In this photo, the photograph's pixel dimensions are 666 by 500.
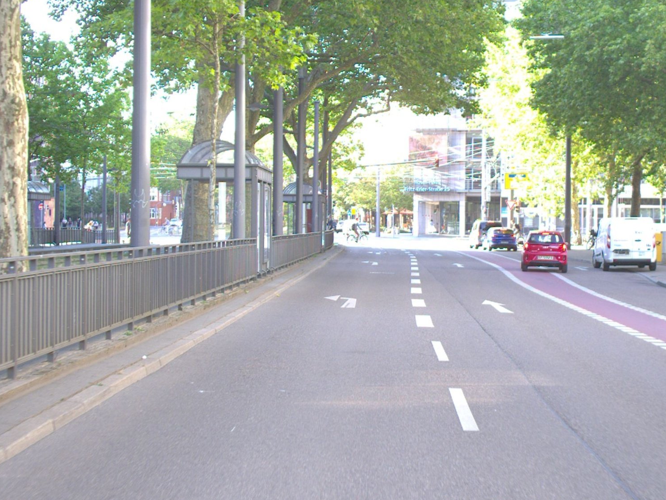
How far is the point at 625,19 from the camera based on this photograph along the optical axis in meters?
60.0

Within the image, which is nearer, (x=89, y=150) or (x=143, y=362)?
(x=143, y=362)

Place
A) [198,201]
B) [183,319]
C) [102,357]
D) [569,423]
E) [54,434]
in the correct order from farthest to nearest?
[198,201], [183,319], [102,357], [569,423], [54,434]

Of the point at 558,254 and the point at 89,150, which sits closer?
the point at 558,254

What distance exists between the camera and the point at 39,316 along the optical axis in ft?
41.4

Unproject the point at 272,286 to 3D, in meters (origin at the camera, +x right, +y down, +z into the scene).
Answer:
(-1.33, 0.79, 33.77)

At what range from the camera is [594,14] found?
61068mm

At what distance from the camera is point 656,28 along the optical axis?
58.8 metres

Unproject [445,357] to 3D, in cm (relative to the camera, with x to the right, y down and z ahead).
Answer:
(136, 129, 1850)

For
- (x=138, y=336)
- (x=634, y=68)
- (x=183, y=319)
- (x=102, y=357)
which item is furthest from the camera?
(x=634, y=68)

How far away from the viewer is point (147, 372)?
49.6 ft

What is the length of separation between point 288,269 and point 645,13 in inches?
931

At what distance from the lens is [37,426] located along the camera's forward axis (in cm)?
1106

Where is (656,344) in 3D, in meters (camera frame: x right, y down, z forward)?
(4.57, 1.32, 21.57)

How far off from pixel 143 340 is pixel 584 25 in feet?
155

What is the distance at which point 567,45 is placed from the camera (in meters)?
67.4

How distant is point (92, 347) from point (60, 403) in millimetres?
2362

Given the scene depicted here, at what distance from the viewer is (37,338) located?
12572 mm

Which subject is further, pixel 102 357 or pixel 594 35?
pixel 594 35

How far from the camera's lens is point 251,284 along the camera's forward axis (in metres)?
30.9

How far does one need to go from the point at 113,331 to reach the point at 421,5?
30215 mm

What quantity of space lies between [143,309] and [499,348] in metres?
4.96

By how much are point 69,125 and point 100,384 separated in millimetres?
60432
